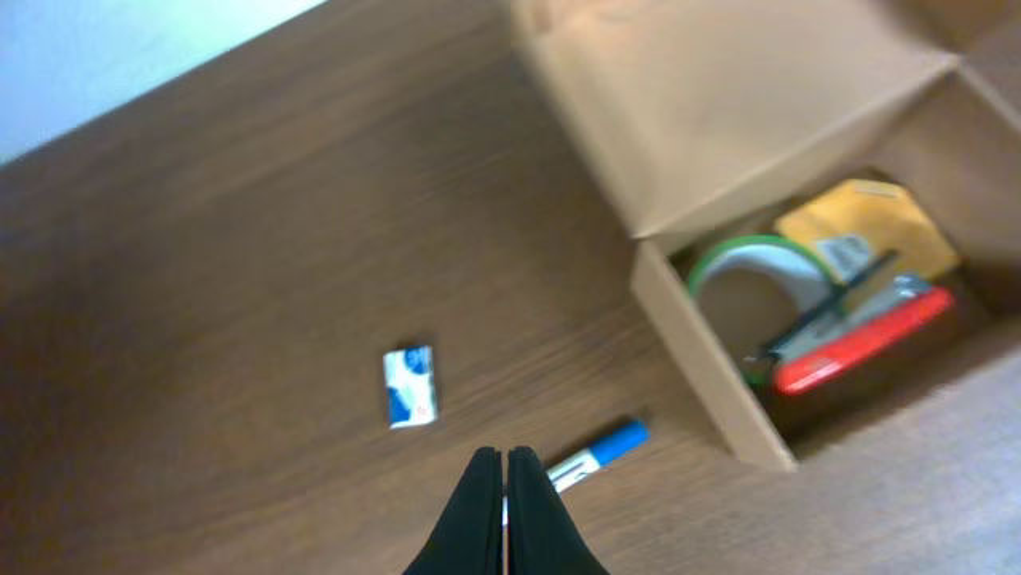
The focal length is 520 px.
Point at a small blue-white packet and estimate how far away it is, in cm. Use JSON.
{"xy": [406, 361], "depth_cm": 37.4}
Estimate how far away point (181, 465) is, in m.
0.404
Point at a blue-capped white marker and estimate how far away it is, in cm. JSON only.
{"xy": [611, 446], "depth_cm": 33.8}
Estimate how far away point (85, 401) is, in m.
0.434
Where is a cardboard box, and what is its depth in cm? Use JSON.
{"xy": [736, 101], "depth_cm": 28.3}
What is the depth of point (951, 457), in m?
0.314
